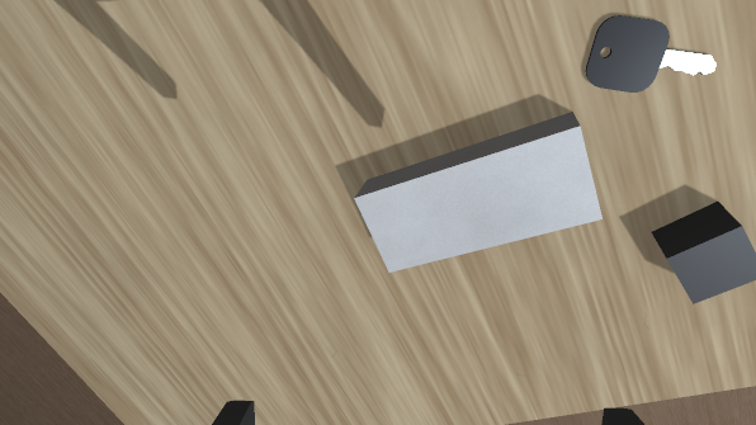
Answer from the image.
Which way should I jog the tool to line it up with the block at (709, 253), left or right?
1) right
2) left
1)
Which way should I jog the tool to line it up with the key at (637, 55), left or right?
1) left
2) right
2)
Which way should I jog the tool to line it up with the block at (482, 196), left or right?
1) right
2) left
1)
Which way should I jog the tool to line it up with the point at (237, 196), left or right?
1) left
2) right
1)
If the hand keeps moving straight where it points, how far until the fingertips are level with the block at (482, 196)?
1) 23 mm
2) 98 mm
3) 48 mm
2)
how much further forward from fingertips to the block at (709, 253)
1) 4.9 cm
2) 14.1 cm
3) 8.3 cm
3)
